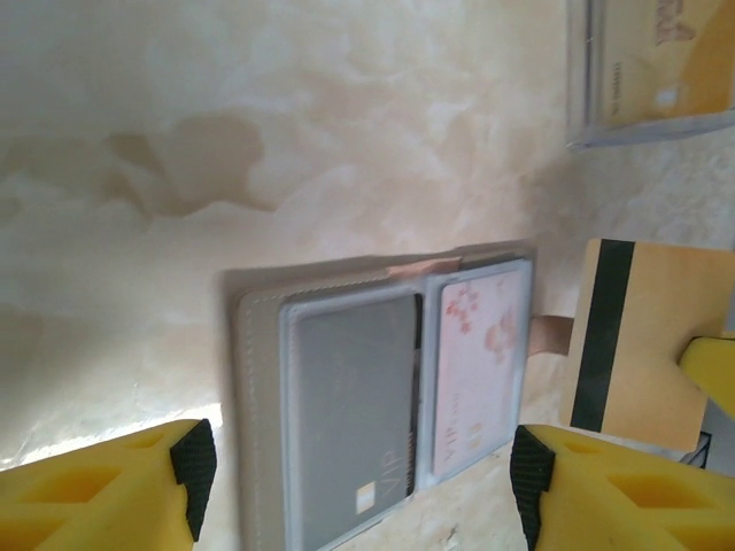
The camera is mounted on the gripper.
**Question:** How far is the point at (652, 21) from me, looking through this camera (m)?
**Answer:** That's 0.214 meters.

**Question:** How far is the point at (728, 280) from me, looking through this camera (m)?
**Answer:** That's 0.177 meters.

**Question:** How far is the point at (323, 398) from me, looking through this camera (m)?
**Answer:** That's 0.147 meters.

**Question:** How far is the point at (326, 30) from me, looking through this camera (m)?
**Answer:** That's 0.136 meters.

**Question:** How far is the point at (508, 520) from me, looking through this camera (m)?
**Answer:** That's 0.261 meters.

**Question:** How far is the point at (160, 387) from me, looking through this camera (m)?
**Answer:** That's 0.122 meters.

